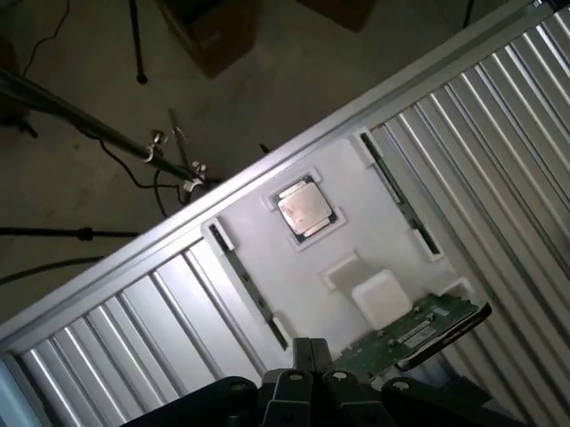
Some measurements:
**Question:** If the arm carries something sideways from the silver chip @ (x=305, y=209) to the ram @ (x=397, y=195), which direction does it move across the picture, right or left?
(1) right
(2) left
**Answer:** (1) right

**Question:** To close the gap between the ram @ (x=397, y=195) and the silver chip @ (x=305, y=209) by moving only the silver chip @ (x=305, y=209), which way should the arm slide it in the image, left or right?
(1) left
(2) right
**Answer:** (2) right

